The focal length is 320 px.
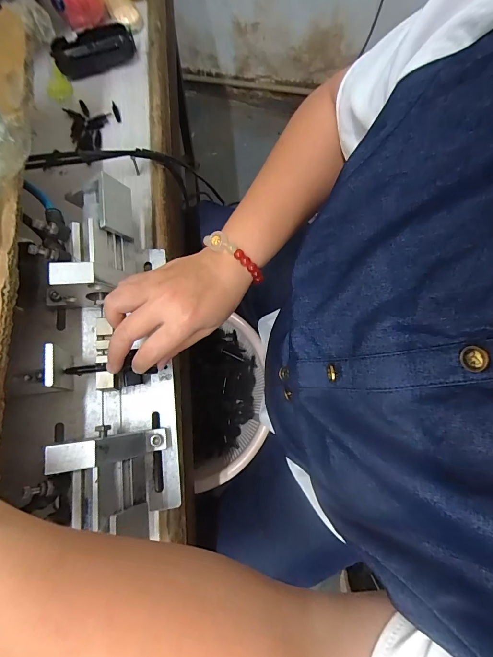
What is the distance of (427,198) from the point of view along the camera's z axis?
0.630ft

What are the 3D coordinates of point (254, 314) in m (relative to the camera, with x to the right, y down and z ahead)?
(0.014, -0.024, 0.555)

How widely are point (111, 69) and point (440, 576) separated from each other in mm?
643

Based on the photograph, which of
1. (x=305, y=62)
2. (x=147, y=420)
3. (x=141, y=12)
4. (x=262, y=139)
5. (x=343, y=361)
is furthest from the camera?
(x=262, y=139)

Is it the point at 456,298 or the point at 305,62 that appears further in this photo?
the point at 305,62

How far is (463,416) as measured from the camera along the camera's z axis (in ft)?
0.58

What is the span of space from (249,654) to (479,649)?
110mm

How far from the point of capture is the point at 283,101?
48.91 inches

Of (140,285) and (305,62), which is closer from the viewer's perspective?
(140,285)

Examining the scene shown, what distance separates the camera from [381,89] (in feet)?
0.74

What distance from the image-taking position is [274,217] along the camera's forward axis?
0.31 m

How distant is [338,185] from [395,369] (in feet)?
0.43

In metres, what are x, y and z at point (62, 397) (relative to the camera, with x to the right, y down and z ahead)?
(-0.183, 0.069, 0.319)

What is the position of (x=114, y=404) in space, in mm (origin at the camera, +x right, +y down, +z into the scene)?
(-134, 77, 327)

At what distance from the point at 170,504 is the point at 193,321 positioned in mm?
186

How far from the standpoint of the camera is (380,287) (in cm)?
21.1

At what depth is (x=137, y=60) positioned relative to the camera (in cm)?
46.9

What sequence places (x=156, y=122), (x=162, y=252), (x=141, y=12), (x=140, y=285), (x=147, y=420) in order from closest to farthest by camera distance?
1. (x=140, y=285)
2. (x=147, y=420)
3. (x=162, y=252)
4. (x=156, y=122)
5. (x=141, y=12)

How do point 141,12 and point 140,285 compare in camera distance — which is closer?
point 140,285

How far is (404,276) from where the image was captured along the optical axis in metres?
0.20

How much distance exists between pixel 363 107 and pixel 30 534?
0.35m

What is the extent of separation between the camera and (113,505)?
0.862ft
